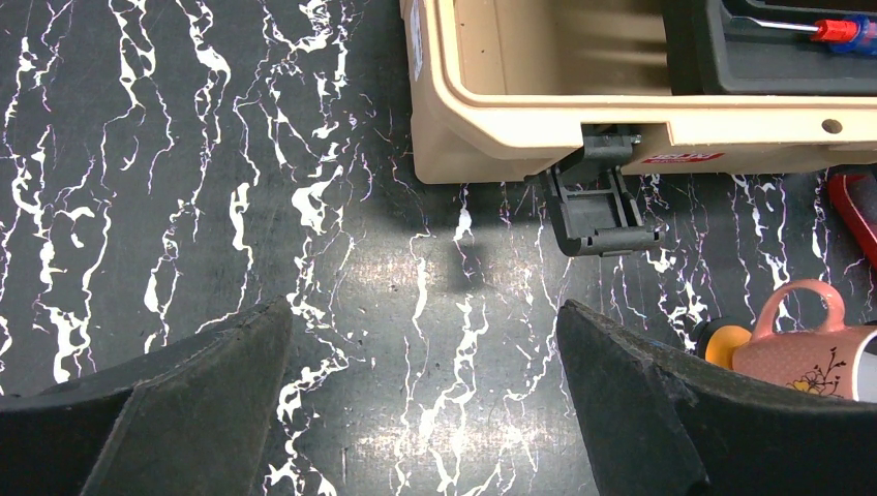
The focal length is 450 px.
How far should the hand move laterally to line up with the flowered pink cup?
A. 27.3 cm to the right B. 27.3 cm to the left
A
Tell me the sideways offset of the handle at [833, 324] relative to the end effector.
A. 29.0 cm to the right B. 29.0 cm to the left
A
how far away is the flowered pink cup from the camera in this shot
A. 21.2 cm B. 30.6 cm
B
